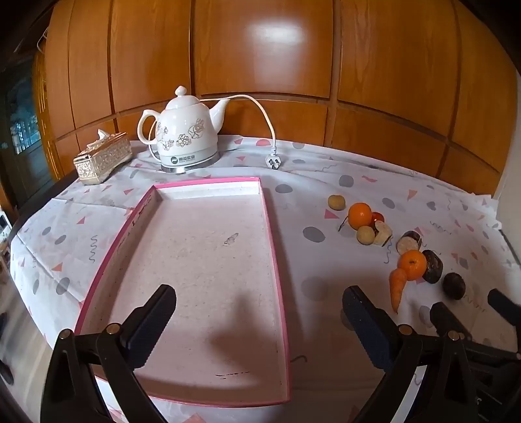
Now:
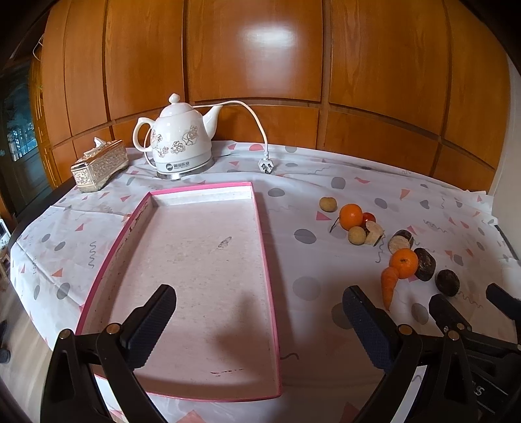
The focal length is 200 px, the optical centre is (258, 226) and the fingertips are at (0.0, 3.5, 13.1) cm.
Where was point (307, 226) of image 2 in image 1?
[315, 224]
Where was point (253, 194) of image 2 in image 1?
[261, 190]
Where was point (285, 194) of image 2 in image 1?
[292, 190]
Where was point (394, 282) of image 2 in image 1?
[403, 284]
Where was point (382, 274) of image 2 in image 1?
[390, 275]
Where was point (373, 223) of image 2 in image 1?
[382, 223]
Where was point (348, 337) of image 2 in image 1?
[356, 339]
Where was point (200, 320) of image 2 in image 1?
[203, 319]
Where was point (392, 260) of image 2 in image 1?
[400, 261]
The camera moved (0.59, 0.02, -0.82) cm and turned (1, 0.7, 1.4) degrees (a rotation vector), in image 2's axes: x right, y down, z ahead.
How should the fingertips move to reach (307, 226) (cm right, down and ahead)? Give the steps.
Match in image 1: (315, 224)
Lens distortion: small
With the camera's turn undone = (315, 224) rotated by (-1, -0.7, -1.4) degrees = (312, 226)
Disparity in x = 312 - 307 = 5 px, too small to triangulate
Estimated depth: about 28.4 cm
Right of the camera = (x - centre x) * depth / focal length = (307 - 258) * 28.4 / 200 = 7.0 cm
Down from the camera = (y - centre y) * depth / focal length = (226 - 226) * 28.4 / 200 = 0.0 cm
From the fingertips = (right, down, depth) - fingertips = (7.0, 0.0, 28.4) - (0.0, 3.5, 13.1) = (7.0, -3.5, 15.3) cm
Between the fingers? no
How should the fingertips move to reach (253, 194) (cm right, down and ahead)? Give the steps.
Match in image 1: (261, 190)
Lens distortion: small
With the camera's turn undone = (261, 190) rotated by (-1, -0.7, -1.4) degrees = (258, 194)
Disparity in x = 258 - 253 = 5 px, too small to triangulate
Estimated depth: about 29.7 cm
Right of the camera = (x - centre x) * depth / focal length = (253 - 258) * 29.7 / 200 = -0.7 cm
Down from the camera = (y - centre y) * depth / focal length = (194 - 226) * 29.7 / 200 = -4.8 cm
From the fingertips = (right, down, depth) - fingertips = (-0.7, -4.8, 29.7) - (0.0, 3.5, 13.1) = (-0.7, -8.3, 16.6) cm
Between the fingers? no
